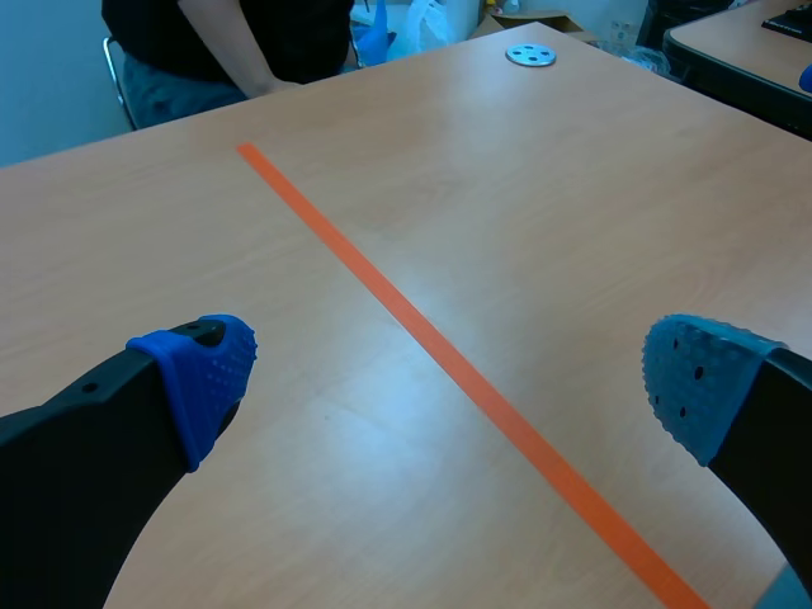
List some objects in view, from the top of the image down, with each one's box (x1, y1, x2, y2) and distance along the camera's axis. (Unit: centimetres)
1. white plastic bag: [405, 0, 452, 53], 195.4 cm
2. cardboard box: [471, 10, 598, 43], 220.2 cm
3. round metal disc: [506, 43, 556, 67], 75.9 cm
4. orange tape strip: [237, 143, 708, 609], 31.8 cm

